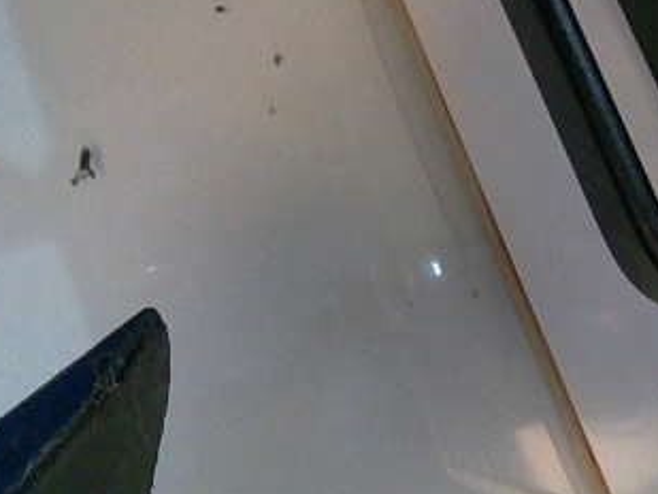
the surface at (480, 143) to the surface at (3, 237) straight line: 6.3 in
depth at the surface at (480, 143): 11.2 in
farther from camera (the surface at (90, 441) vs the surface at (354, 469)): The surface at (354, 469)
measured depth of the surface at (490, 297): 12.4 in
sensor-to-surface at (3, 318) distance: 11.5 in
